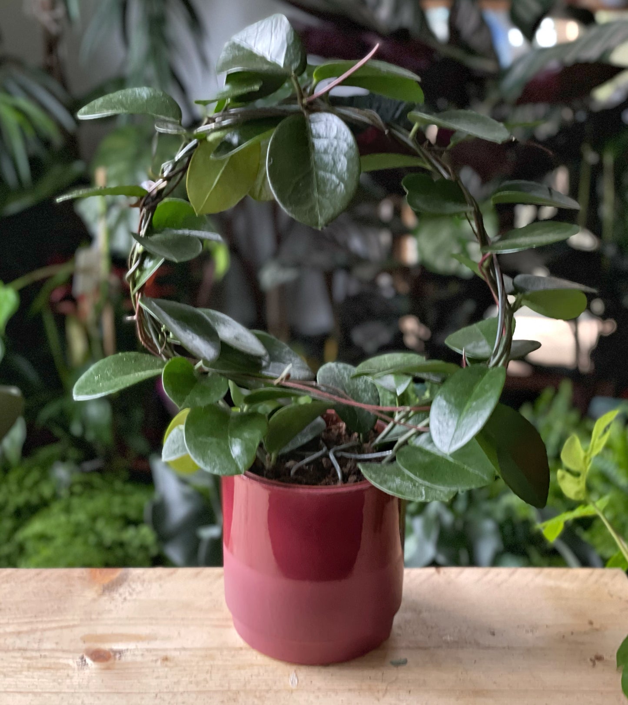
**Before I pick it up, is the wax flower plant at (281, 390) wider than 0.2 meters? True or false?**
True.

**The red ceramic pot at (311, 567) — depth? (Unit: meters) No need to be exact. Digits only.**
0.74

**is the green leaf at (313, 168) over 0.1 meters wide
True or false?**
False.

